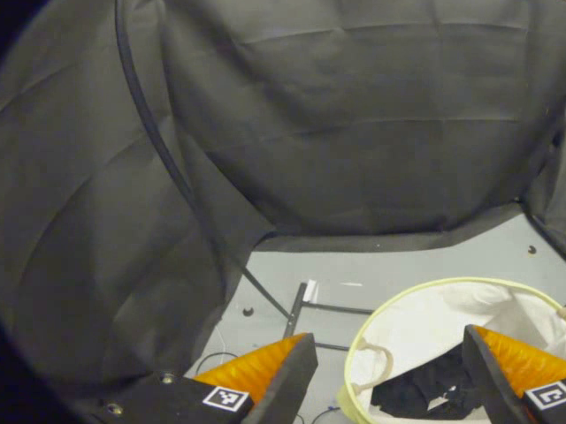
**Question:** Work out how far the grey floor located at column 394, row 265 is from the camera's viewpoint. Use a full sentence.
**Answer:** The grey floor located at column 394, row 265 is at a depth of 926 mm.

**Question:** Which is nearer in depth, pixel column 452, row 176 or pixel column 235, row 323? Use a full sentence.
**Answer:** Between pixel column 452, row 176 and pixel column 235, row 323, the one more in the foreground is pixel column 452, row 176.

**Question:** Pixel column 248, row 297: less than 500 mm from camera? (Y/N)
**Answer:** N

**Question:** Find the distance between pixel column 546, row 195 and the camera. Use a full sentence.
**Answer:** Seen from the camera, pixel column 546, row 195 lies at a depth of 690 mm.

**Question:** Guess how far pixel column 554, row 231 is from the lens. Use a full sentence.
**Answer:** In this image, the depth of pixel column 554, row 231 is roughly 724 mm.

